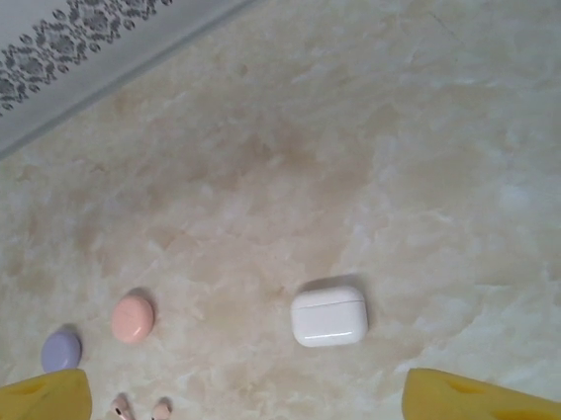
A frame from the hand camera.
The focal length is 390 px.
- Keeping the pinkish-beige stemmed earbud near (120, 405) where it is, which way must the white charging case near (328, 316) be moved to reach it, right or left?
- left
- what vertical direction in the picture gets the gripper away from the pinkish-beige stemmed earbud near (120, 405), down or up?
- up
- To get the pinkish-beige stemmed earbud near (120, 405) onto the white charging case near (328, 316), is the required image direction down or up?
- up
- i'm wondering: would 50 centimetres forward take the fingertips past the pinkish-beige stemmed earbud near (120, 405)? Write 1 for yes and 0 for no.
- 1
